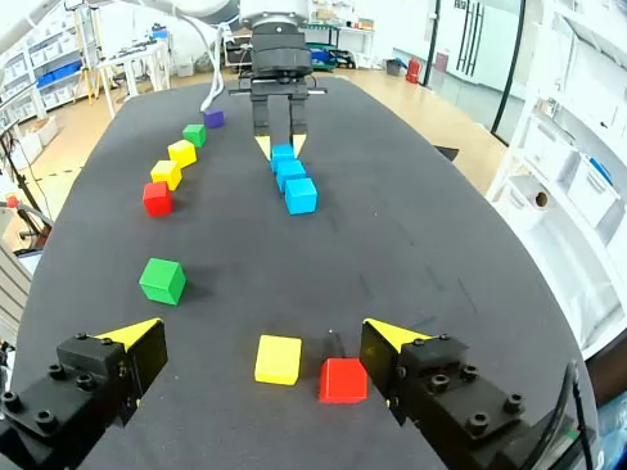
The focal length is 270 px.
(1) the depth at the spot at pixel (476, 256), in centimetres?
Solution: It's roughly 30.8 cm from the lens.
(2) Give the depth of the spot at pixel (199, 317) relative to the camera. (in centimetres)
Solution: 21.7 cm, roughly.
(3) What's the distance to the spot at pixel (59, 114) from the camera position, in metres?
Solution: 2.303 m from the camera.
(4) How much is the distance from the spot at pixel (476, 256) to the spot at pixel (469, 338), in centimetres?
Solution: About 12.0 cm.
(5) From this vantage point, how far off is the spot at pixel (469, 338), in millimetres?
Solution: 231 mm from the camera.
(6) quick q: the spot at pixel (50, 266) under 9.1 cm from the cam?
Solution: No
